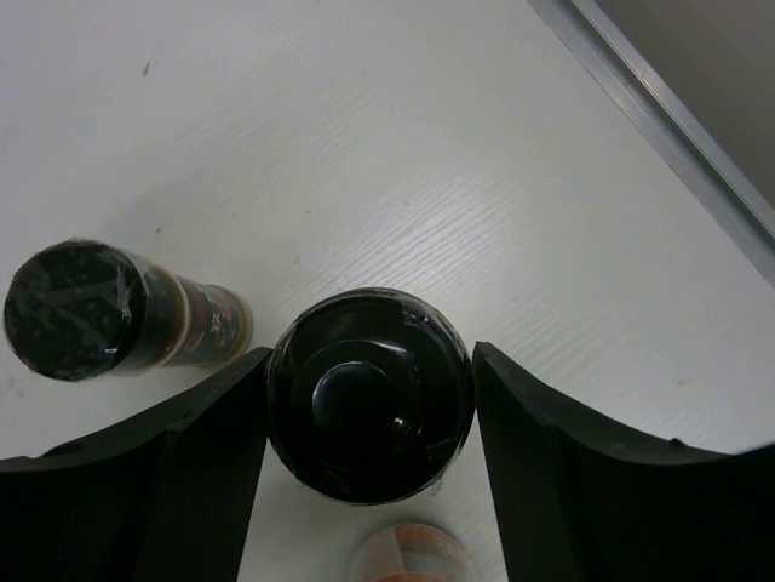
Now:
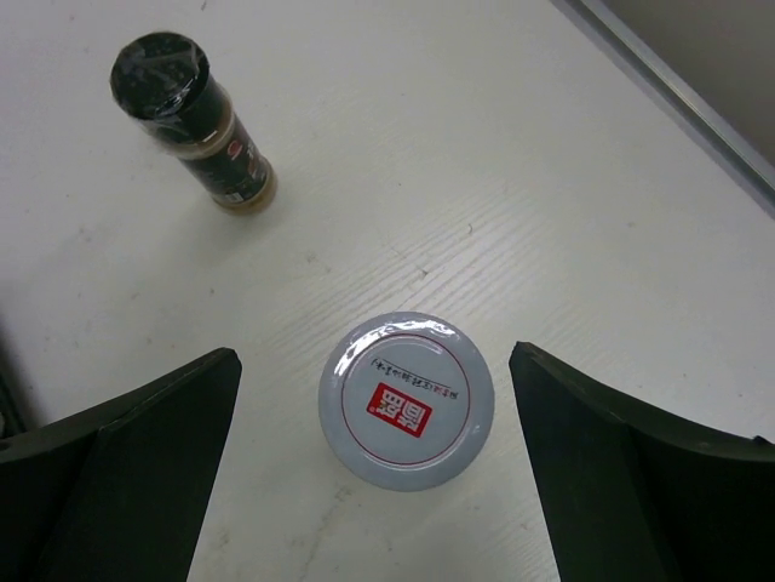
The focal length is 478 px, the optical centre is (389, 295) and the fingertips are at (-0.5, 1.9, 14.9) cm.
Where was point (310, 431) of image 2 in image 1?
out of view
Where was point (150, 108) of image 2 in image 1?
[65, 374]
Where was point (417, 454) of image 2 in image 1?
out of view
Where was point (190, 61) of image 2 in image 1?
[117, 298]
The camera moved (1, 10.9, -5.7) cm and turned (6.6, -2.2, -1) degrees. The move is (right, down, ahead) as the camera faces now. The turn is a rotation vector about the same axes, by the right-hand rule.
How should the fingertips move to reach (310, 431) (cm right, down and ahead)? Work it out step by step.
Same point in image 1: out of view, so can't triangulate
Estimated depth ≈ 25.6 cm
Right of the camera = (x - centre x) * depth / focal length = (310 - 389) * 25.6 / 478 = -4.2 cm
Down from the camera = (y - centre y) * depth / focal length = (431 - 295) * 25.6 / 478 = 7.3 cm
Offset = (right, down, depth) - fingertips = (-4.2, 7.3, 25.6) - (-0.5, 1.9, 14.9) = (-3.7, 5.4, 10.7) cm
Between the fingers? no
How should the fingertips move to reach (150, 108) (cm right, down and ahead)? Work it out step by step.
Same point in image 1: (65, 374)
Lens distortion: small
With the camera's turn undone = (65, 374) rotated by (-6.6, 2.2, 1) degrees = (82, 424)
Parallax in y = 424 - 108 = 316 px
Pixels from centre = 424 - 295 = 129 px
Depth = (focal length * move down - pixels from centre * move ahead) / parallax = (478 * 10.9 - 129 * (-5.7)) / 316 = (5210.2 - (-735.3)) / 316 = 5945.5 / 316 = 18.8 cm
Right of the camera = (x - centre x) * depth / focal length = (150 - 389) * 18.8 / 478 = -9.4 cm
Down from the camera = (y - centre y) * depth / focal length = (108 - 295) * 18.8 / 478 = -7.4 cm
Offset = (right, down, depth) - fingertips = (-9.4, -7.4, 18.8) - (-0.5, 1.9, 14.9) = (-8.9, -9.3, 3.9) cm
Between the fingers? no
